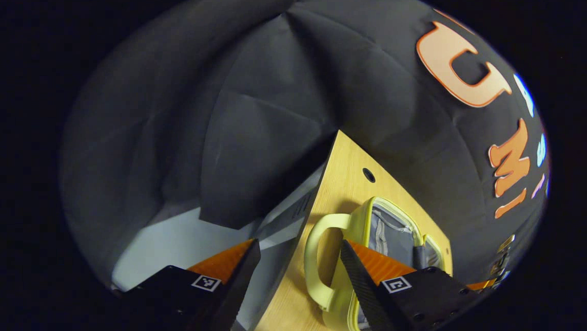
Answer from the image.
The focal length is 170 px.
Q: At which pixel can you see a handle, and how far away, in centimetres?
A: x=315, y=263, 14.7 cm
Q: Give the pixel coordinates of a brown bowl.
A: This image doesn't seem to have a brown bowl in it.
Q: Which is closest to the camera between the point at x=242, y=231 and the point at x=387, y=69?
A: The point at x=387, y=69 is closer.
